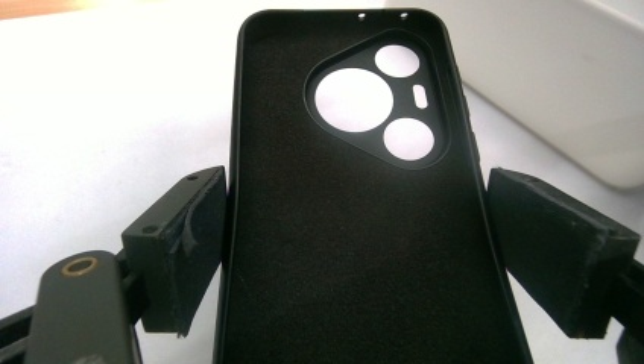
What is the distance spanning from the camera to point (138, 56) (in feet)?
0.789

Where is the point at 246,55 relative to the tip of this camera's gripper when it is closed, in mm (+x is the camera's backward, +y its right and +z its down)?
(-2, -36, -46)

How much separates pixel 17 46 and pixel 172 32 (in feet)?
0.328

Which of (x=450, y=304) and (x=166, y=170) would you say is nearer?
(x=450, y=304)

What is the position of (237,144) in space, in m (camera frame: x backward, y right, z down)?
(-0.098, -0.025, -0.011)

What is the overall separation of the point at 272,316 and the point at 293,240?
0.062 feet

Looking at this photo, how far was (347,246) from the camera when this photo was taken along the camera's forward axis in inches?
3.34

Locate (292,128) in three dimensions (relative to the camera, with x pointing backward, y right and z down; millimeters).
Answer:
(-101, -9, -17)

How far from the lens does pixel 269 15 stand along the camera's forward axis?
0.376 feet

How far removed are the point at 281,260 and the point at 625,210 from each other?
27.0 cm

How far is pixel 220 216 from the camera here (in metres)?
0.086

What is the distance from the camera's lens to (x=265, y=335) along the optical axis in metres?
0.075

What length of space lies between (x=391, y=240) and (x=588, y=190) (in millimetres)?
234

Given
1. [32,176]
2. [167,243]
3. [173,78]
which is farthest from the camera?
[173,78]

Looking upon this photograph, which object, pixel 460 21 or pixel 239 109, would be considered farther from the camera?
pixel 460 21

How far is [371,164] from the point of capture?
0.096m

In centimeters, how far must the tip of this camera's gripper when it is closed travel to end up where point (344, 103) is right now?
15.2

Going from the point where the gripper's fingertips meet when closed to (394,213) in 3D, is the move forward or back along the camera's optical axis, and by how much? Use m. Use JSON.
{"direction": "back", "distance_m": 0.023}

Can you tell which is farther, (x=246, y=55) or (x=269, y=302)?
(x=246, y=55)

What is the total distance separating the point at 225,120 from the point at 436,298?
17.9 centimetres

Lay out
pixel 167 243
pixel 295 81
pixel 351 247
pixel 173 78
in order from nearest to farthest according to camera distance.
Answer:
1. pixel 167 243
2. pixel 351 247
3. pixel 295 81
4. pixel 173 78

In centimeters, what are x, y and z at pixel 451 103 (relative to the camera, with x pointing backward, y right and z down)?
(-10.2, 4.0, -2.4)

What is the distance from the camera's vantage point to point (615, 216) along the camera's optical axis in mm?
227

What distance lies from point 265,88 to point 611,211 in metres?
0.258

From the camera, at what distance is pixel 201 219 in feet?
0.249

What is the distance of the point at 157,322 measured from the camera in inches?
2.63

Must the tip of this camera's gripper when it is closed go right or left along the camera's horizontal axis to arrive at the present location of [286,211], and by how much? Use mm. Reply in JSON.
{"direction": "left", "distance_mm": 20}
